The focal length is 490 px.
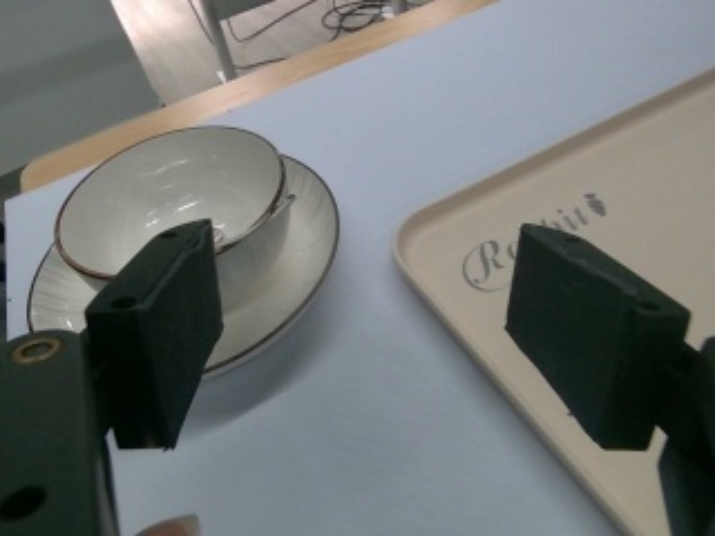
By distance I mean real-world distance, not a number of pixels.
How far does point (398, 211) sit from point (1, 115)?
1.648 meters

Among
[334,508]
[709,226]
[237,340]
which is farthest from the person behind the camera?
[709,226]

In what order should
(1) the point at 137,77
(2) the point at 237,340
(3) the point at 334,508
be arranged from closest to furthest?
(3) the point at 334,508
(2) the point at 237,340
(1) the point at 137,77

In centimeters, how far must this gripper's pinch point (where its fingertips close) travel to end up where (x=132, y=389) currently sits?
5.3

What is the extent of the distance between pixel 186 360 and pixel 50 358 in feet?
0.080

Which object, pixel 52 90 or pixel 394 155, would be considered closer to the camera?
pixel 394 155

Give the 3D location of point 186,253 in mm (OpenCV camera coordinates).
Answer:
(-33, -3, 91)

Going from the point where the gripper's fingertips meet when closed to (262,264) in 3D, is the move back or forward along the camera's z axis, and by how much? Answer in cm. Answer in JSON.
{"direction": "forward", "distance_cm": 12.3}

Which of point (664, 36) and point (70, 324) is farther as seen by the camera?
point (664, 36)

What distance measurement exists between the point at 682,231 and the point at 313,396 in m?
0.218

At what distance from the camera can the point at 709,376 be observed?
0.229 feet

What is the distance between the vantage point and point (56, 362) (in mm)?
67

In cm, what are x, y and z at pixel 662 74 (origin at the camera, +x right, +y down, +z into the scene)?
(23.0, -14.7, 37.7)

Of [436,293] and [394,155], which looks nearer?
[436,293]

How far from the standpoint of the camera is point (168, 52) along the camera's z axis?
86.63 inches

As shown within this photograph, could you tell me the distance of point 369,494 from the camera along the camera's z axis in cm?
20.1

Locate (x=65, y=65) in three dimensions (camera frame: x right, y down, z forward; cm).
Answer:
(-91.2, -63.2, 146.0)

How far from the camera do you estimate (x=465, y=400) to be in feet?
0.735

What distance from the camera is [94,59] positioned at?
1.496m

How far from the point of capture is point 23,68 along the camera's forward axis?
1.403m

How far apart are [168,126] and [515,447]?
1.389 ft

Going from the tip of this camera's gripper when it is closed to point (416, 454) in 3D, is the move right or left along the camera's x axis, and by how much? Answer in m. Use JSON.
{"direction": "right", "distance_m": 0.026}

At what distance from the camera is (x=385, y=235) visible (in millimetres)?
303

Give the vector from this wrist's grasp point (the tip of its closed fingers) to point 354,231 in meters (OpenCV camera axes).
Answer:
(-0.002, -0.019, 0.200)

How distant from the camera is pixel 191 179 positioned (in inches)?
10.95

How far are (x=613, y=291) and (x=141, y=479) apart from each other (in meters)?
0.215
